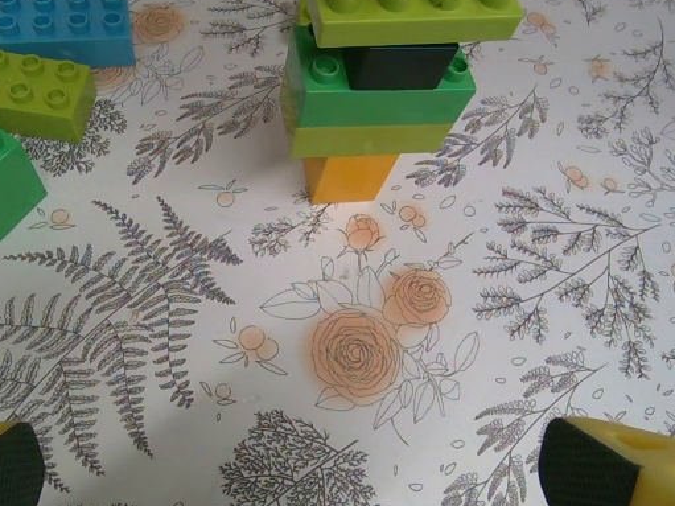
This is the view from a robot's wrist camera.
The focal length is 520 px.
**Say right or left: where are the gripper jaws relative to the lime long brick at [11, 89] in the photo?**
right

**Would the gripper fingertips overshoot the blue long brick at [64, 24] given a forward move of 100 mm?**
nope

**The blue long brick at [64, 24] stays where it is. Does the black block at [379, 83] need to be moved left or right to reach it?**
left

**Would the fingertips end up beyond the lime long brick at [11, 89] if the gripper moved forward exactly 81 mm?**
nope

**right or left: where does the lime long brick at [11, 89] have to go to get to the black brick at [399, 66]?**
right

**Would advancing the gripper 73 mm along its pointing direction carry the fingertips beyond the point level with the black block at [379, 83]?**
nope

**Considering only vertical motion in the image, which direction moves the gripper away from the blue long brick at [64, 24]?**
down

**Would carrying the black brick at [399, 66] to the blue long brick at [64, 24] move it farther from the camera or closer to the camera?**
farther

